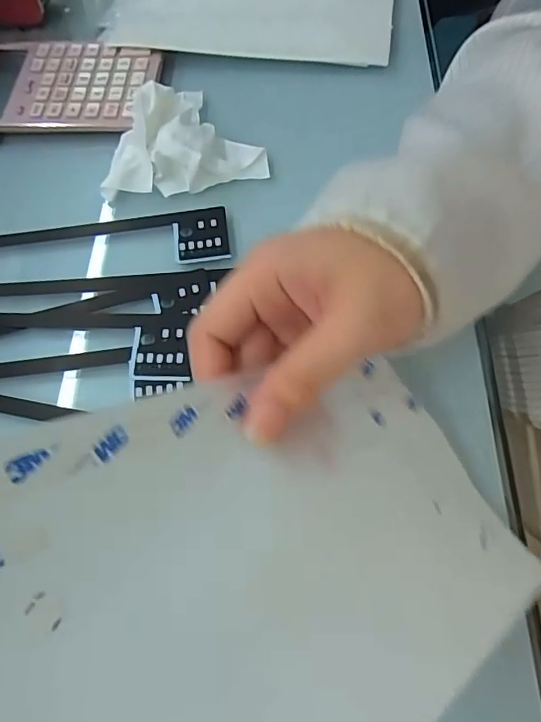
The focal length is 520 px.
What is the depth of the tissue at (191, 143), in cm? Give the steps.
Edges: (105, 176), (270, 176)
Real size ≈ 11.9 cm
Size in pixels = 270 - 105 = 165 px
Distance = focal length × real size / size in pixels = 520 × 11.9 / 165 = 37.5 cm
